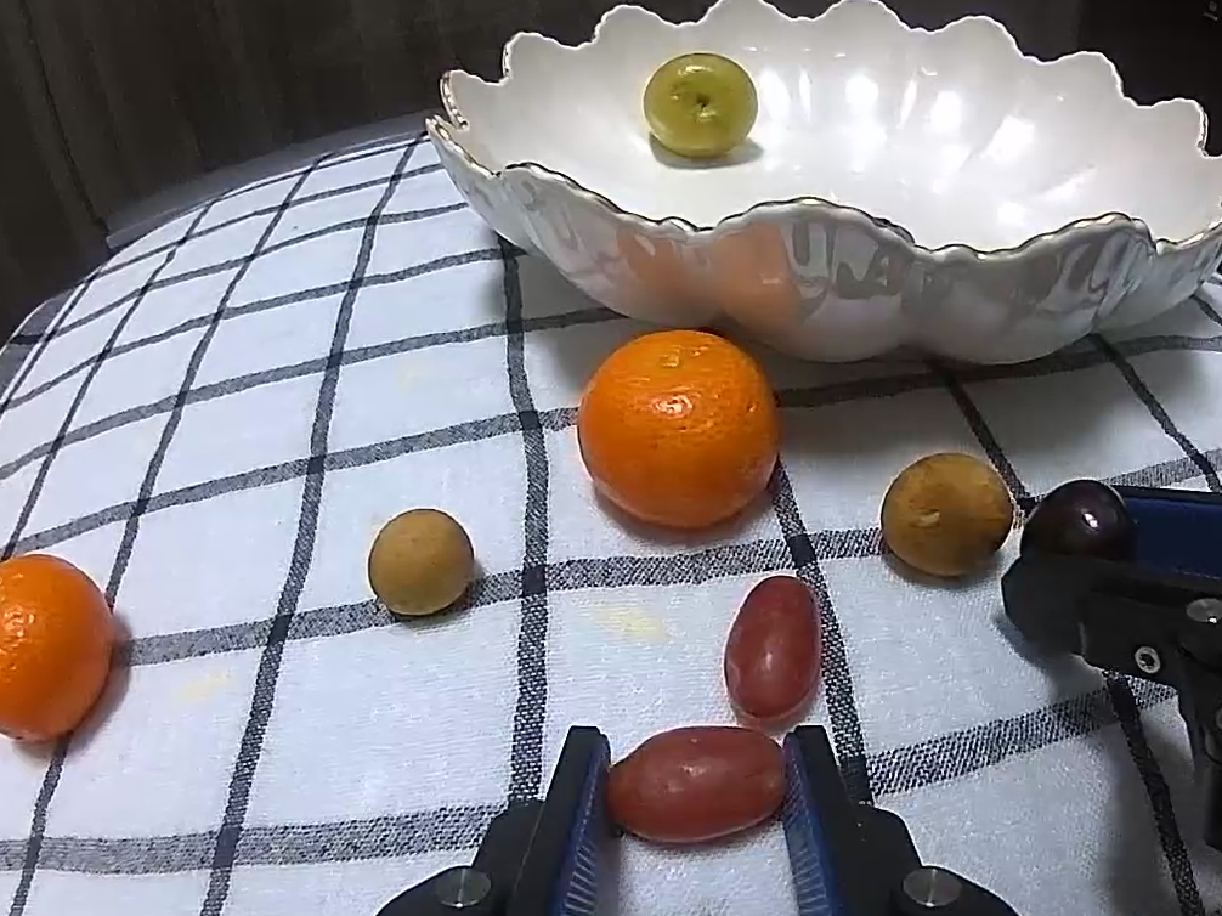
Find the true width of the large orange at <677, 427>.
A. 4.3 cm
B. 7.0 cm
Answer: A.
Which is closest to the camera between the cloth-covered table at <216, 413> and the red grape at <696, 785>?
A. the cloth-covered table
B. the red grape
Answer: B.
